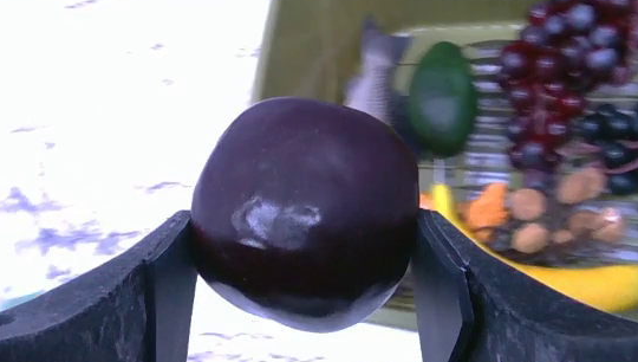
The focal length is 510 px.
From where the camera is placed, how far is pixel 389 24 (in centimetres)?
44.9

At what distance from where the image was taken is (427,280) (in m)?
0.13

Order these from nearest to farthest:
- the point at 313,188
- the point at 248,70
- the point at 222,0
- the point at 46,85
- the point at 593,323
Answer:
the point at 593,323 → the point at 313,188 → the point at 248,70 → the point at 222,0 → the point at 46,85

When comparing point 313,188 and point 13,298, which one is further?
point 13,298

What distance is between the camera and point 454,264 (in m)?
0.10

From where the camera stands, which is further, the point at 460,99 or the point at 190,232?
the point at 460,99

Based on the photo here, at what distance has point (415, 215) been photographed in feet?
0.44

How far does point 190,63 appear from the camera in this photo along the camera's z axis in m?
0.58

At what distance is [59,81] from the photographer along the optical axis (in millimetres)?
645

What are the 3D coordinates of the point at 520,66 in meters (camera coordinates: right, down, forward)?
(0.142, -0.081, 0.354)

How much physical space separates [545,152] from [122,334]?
1.075 feet

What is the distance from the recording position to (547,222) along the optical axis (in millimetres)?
342

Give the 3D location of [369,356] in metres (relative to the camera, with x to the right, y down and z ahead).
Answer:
(0.041, 0.140, 0.417)

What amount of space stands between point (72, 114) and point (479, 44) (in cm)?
47.5

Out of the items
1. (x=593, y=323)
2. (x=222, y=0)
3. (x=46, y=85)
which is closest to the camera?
(x=593, y=323)

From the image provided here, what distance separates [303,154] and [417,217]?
1.44 inches

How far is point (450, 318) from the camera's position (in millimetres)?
103

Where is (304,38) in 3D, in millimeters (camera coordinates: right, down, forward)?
(-11, -104, 371)

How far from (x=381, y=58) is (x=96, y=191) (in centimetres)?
34.6

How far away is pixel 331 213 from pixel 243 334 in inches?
14.67

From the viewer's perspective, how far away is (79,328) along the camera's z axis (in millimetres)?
74

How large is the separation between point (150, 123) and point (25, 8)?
1.065 feet

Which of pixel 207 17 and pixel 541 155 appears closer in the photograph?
pixel 541 155
